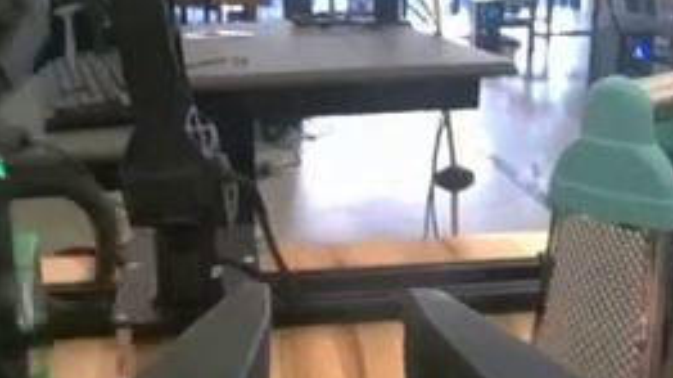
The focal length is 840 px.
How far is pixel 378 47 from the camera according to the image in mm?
1257

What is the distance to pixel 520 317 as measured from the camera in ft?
2.348

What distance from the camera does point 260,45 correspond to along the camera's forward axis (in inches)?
51.67

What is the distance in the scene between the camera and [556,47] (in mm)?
4966

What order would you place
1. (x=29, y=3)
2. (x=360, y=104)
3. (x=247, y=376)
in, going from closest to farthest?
1. (x=247, y=376)
2. (x=29, y=3)
3. (x=360, y=104)

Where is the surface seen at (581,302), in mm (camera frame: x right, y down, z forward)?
(129, 60, 456)

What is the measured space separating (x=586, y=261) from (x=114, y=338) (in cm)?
40.0

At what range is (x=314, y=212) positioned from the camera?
3313 mm

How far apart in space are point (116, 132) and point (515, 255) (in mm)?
561

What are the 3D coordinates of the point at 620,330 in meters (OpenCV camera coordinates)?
(0.145, 0.073, 0.442)

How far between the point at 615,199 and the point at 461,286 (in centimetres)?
32.3

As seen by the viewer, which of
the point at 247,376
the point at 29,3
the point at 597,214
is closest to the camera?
the point at 247,376

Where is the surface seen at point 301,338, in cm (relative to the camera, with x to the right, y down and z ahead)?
(-3.0, 12.1, 68.5)

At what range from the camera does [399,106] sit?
1.121 m

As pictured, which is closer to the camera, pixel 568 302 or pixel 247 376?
pixel 247 376

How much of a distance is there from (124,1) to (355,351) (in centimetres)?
31.8

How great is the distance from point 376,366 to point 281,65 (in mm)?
575

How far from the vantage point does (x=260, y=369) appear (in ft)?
0.292

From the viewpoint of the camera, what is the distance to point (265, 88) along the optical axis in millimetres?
1067

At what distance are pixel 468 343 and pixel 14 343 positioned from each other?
0.816 ft

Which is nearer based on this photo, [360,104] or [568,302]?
[568,302]

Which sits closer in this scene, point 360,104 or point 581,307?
point 581,307

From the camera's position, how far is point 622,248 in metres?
0.435
